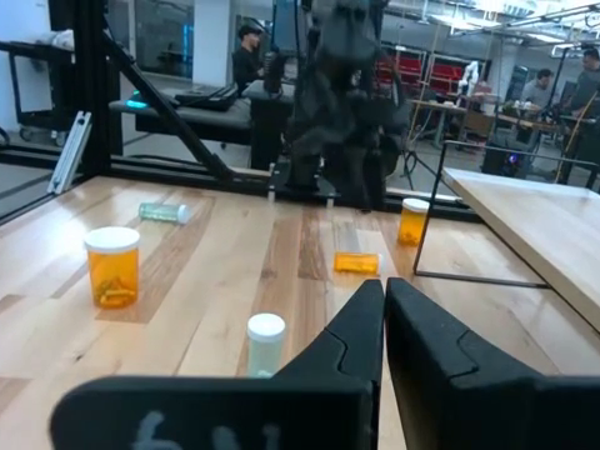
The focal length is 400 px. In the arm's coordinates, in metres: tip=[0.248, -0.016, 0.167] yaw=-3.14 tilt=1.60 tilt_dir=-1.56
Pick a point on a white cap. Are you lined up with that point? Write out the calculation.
White cap: pixel (111, 239)
Going straight down, the gripper lands: below the picture
Offset right in the picture ≈ -0.211 m
Offset up in the picture ≈ 0.240 m
Picture right, in the arm's axes = (cos(yaw), sin(yaw)) = (cos(-3.14), sin(-3.14)) = (-1.000, -0.002)
Picture up, in the arm's axes = (-sin(yaw), cos(yaw)) = (0.002, -1.000)
Move = offset right * picture right + offset up * picture up = -0.211 * (-1.000, -0.002) + 0.240 * (0.002, -1.000) = (0.211, -0.240) m
New position = tip + move = (0.248, -0.016) + (0.211, -0.240) = (0.459, -0.256) m
Distance to move = sqrt(0.211^2 + (-0.240)^2) = 0.320 m
Lined up (within 0.02 m)? 0.320 >= 0.02, so no
